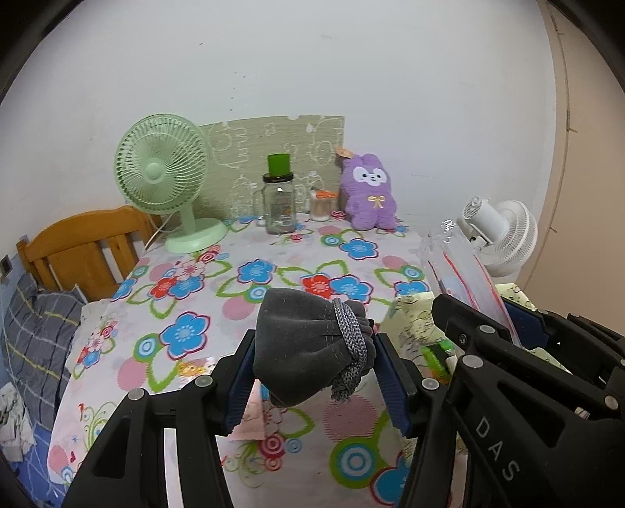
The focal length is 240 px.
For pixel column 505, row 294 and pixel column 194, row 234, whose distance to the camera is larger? Comparing how far pixel column 505, row 294 and pixel column 194, row 234 are from the camera, the farther is pixel column 194, row 234.
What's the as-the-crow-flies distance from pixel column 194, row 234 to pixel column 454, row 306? Going straight from pixel column 194, row 234 to pixel column 454, row 306 covers 57.3 cm.
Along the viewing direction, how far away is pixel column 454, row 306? The estimated depth of pixel column 454, row 306 from the camera is 10.2 cm.
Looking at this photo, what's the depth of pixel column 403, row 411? The camera is separated from pixel column 403, row 411 by 6.3 cm.
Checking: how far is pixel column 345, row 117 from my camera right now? Looking through the camera, pixel column 345, row 117 is about 55.1 cm away.
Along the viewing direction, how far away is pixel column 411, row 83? The depth of pixel column 411, row 83 is 49.5 cm.
